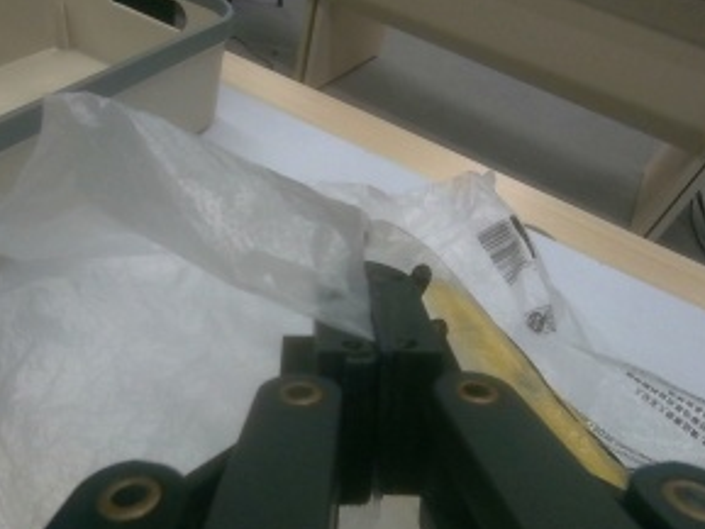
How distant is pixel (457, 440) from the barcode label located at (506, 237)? I'd say 0.28 m.
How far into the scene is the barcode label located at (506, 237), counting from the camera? It's 0.33 m away.
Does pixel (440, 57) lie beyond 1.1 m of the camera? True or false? true
